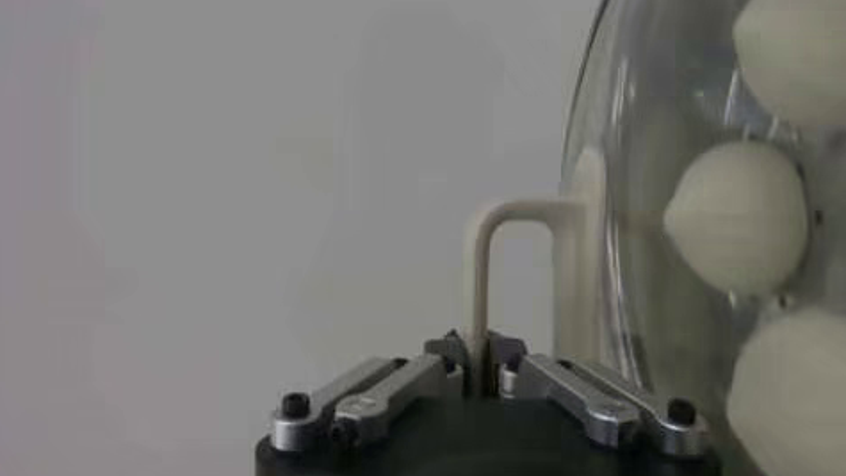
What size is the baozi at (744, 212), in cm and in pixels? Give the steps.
Actual span ≈ 7.1 cm
Endpoints: (709, 284), (776, 150)
Span in pixels = √((776 - 709)² + (284 - 150)²) = 150 px
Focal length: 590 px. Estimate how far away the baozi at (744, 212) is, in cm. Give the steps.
Depth = focal length · actual span / span in pixels = 590 · 7.1 / 150 = 27.9 cm
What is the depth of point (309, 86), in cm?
50.4
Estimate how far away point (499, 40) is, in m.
0.506
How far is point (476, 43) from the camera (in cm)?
50.5
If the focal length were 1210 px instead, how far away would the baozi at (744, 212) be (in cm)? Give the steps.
Depth = focal length · actual span / span in pixels = 1210 · 7.1 / 150 = 57.3 cm
